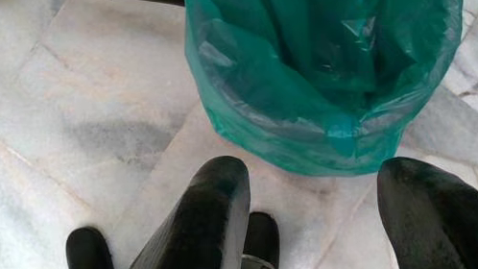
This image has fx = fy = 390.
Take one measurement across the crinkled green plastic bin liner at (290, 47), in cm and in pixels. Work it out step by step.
Real size ≈ 28.1 cm
Edge pixels: (185, 47), (458, 47)
Size in pixels = 458 - 185 = 273 px
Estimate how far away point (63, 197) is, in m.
0.67
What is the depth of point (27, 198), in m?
0.67
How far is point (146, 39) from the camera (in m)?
0.69
